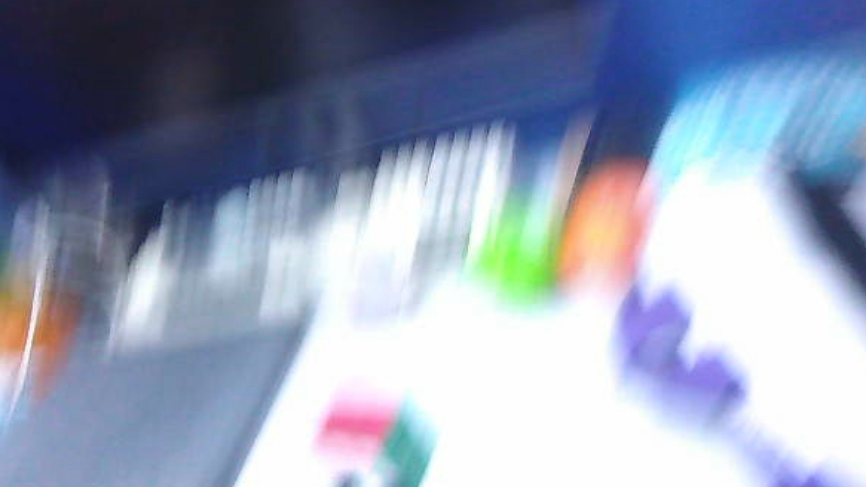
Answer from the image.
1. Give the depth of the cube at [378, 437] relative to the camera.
~0.408 m
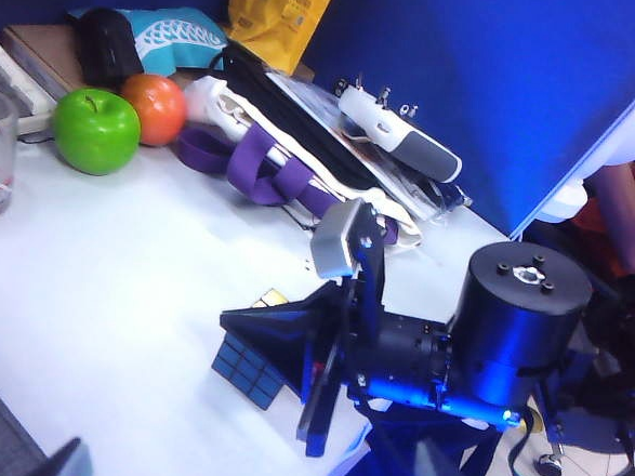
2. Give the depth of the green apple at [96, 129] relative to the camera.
~0.459 m
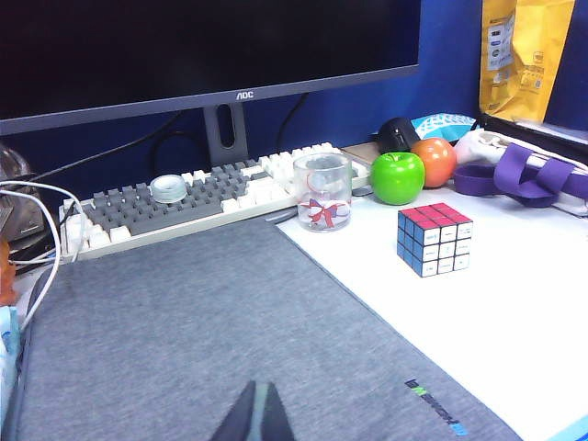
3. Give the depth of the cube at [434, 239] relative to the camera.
~0.432 m
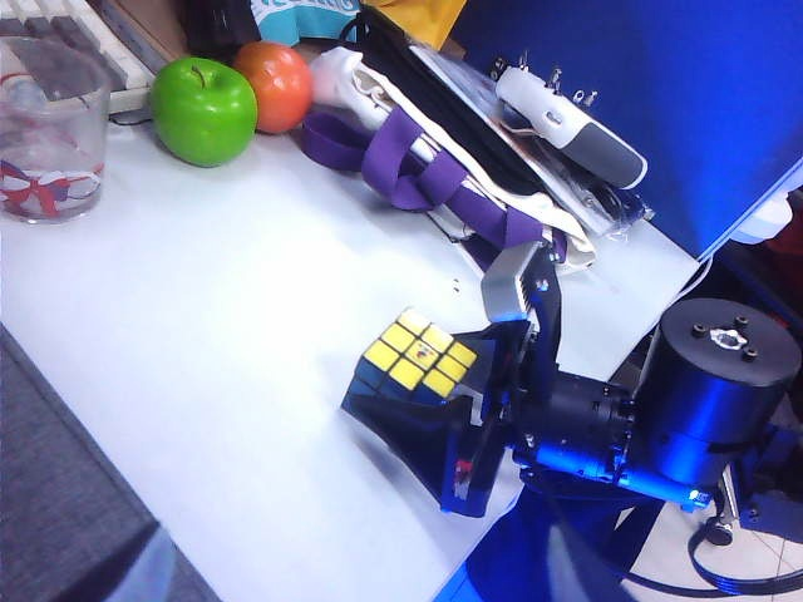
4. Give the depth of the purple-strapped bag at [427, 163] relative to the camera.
~0.508 m
